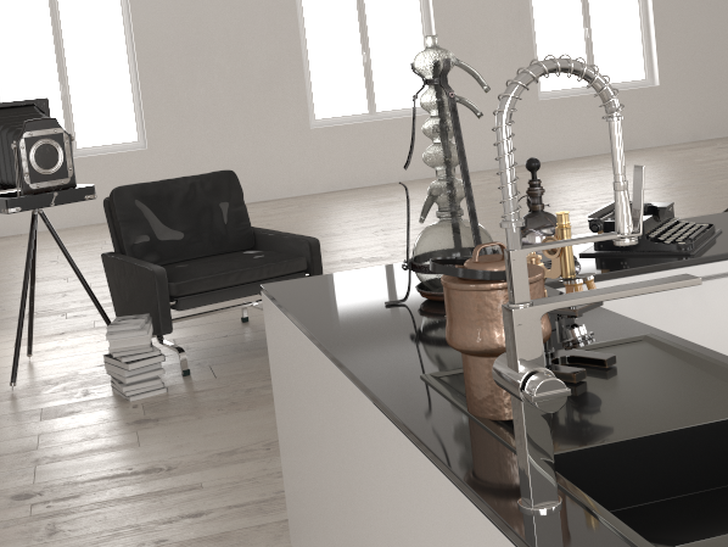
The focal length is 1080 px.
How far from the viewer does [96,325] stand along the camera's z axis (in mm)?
7132

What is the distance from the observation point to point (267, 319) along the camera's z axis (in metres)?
3.13

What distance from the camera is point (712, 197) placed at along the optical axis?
381 inches

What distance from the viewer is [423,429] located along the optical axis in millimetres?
1781

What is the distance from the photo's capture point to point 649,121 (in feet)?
48.2

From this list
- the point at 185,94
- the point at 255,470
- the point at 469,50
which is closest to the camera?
the point at 255,470

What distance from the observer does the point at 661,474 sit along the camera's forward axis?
170cm

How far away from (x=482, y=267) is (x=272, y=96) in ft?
38.7

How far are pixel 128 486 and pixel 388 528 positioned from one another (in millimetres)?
2379

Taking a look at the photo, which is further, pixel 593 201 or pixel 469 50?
pixel 469 50

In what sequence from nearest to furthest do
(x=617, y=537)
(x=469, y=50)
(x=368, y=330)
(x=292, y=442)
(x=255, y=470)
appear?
(x=617, y=537)
(x=368, y=330)
(x=292, y=442)
(x=255, y=470)
(x=469, y=50)

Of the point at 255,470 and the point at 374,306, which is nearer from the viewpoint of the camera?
the point at 374,306

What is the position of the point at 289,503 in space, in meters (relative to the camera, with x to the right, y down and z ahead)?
(-0.22, 0.67, 3.23)

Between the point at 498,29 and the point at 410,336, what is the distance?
39.8ft

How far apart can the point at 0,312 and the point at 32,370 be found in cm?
203

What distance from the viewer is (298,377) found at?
2.75 meters

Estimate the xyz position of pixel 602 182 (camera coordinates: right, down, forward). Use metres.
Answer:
(2.56, -0.99, 11.61)

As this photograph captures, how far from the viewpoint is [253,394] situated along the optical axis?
17.1 ft

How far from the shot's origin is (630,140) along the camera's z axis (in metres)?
14.6

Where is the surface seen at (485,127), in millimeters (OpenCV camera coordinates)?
(1593, -1919, 14078)

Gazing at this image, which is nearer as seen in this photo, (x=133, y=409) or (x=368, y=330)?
(x=368, y=330)

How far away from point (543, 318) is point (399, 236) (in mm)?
7672

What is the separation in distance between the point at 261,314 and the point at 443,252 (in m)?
4.41
